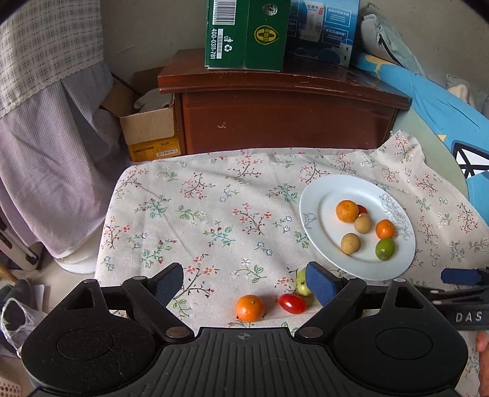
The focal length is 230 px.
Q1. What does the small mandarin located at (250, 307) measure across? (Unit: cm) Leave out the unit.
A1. 3.1

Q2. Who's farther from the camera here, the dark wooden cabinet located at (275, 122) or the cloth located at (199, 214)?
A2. dark wooden cabinet

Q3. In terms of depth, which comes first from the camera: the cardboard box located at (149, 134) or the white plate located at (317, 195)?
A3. white plate

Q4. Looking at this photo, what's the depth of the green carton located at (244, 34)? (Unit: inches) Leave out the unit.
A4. 9.7

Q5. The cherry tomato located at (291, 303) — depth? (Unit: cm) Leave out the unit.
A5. 22.6

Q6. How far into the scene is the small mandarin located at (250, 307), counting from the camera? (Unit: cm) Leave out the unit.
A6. 21.3

